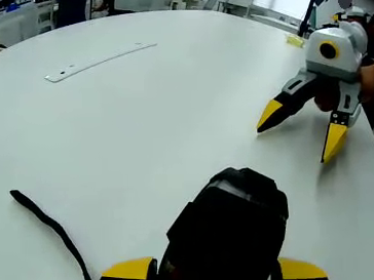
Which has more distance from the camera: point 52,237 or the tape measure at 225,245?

point 52,237

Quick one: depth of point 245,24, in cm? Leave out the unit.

124.2

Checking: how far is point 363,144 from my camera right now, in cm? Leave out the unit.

30.0

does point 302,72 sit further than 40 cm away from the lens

No

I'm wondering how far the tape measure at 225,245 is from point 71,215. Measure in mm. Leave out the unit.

140

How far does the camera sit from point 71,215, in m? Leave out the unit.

0.155

